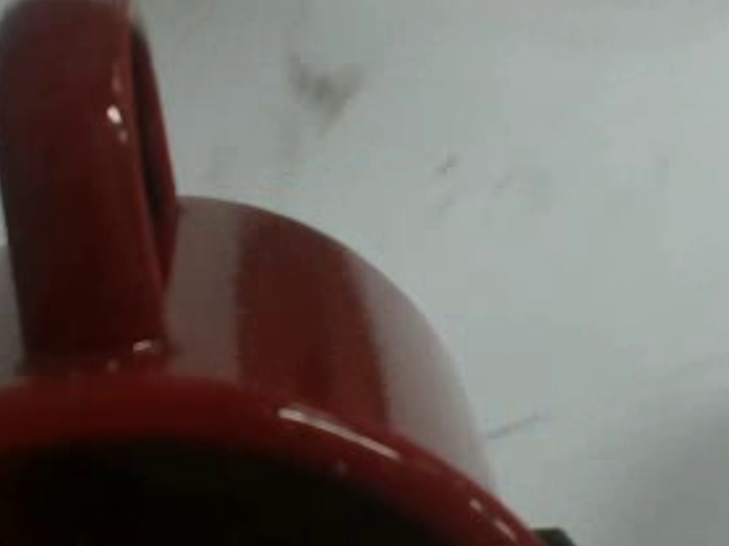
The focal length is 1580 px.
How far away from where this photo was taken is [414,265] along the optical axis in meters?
0.419

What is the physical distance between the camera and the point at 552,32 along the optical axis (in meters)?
0.432

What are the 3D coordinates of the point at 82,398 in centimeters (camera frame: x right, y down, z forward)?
(-2.1, 0.9, 11.8)

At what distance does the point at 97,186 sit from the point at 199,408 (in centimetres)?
1.9

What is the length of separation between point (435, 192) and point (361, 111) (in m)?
0.030

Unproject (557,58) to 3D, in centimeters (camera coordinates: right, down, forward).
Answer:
(5.2, -5.7, 43.0)

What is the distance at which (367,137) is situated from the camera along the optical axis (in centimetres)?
42.5

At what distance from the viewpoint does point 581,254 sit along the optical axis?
42.0 centimetres

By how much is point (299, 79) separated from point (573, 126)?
0.074 m

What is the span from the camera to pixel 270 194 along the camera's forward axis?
1.380 feet

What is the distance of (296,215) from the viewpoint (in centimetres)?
42.0

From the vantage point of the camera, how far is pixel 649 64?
43.1 centimetres

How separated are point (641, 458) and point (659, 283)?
4.6 cm

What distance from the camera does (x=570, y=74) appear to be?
0.430m

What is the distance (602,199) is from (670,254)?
2.3 cm

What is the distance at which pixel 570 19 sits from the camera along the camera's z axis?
0.432 m

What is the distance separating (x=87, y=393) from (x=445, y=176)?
0.310 metres

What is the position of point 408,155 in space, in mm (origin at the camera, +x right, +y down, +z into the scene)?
(12, -31, 424)
